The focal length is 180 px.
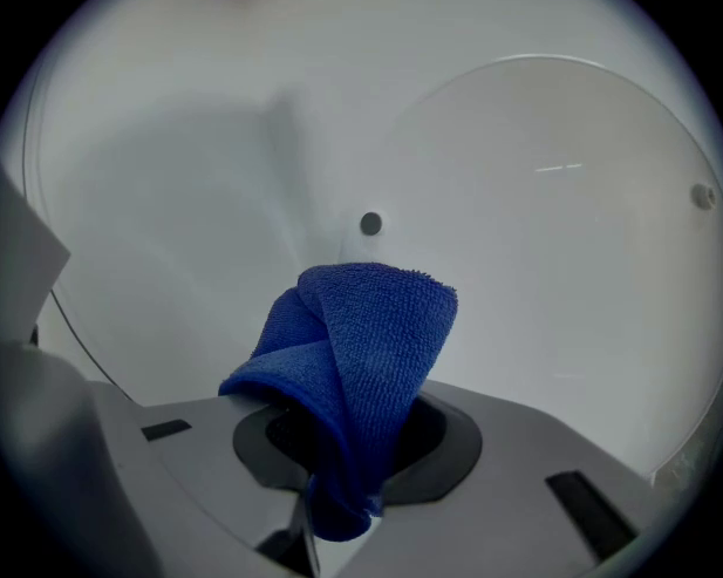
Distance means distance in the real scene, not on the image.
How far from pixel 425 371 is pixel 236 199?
64.5 cm

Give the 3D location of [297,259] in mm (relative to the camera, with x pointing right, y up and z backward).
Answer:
(-219, 100, -578)

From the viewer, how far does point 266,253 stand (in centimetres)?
53.4

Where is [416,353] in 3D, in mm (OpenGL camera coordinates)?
(22, -26, -68)

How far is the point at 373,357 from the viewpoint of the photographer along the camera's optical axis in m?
0.070

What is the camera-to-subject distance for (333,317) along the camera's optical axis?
8.7cm

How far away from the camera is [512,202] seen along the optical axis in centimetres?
25.8

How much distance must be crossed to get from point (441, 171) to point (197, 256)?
0.651 meters

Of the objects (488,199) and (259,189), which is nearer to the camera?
(488,199)

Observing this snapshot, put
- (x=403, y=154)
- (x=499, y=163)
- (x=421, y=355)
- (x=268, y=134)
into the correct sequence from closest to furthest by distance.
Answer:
(x=421, y=355) < (x=499, y=163) < (x=403, y=154) < (x=268, y=134)

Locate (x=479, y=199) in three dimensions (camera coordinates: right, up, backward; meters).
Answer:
(0.233, 0.175, -0.288)

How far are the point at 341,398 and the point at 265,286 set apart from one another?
1.817ft

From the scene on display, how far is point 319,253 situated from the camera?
1.798 ft

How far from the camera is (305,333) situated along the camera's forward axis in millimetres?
103

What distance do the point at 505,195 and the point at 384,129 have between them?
295 mm

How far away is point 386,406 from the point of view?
0.064 m

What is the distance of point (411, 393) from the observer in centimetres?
6.6

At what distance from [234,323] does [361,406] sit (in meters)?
0.521

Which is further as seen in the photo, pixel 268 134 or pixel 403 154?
pixel 268 134

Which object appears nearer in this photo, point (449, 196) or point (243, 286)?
point (449, 196)

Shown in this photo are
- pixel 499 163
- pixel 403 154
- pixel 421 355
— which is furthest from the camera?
pixel 403 154

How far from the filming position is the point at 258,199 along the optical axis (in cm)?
48.6

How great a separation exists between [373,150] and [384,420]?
1.582 ft
